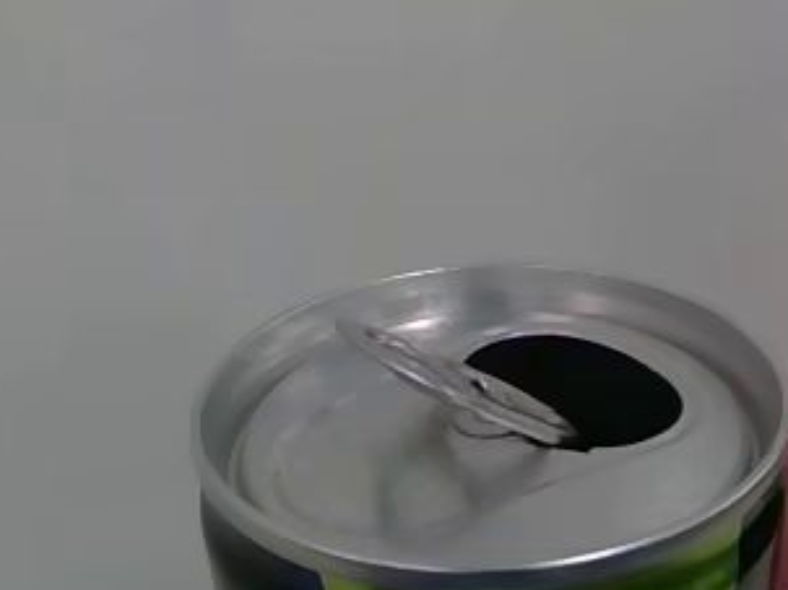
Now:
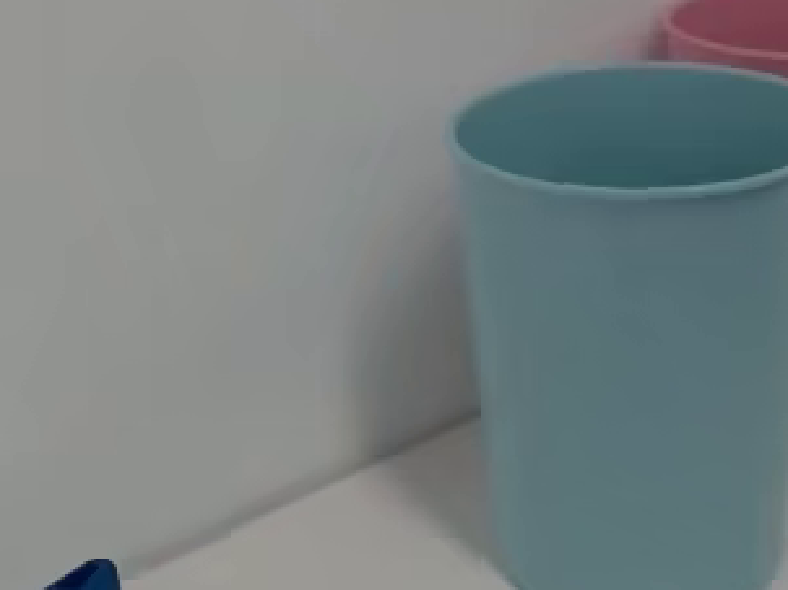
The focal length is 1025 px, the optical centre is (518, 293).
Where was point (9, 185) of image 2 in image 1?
out of view
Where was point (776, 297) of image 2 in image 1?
out of view
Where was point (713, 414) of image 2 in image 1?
out of view
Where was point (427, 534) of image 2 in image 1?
out of view
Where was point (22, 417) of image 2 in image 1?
out of view
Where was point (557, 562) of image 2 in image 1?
out of view
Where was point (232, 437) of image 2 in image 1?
out of view
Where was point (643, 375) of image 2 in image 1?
out of view
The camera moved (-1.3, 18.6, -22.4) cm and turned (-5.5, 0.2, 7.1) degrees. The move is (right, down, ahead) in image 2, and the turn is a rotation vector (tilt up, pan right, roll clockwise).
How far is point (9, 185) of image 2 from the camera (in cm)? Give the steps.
In image 1: out of view, so can't triangulate
Estimated depth ≈ 43.0 cm
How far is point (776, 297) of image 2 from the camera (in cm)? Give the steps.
In image 1: out of view, so can't triangulate
Estimated depth ≈ 40.1 cm
